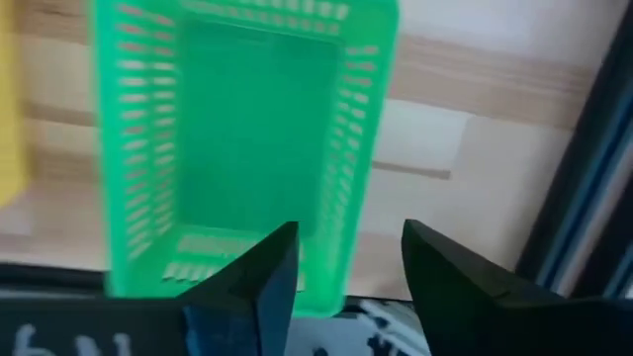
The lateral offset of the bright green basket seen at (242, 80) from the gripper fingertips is 5.5 centimetres left.
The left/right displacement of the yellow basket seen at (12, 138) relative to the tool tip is 18.2 centimetres left.
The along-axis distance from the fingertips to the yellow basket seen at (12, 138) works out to 7.6 centimetres.
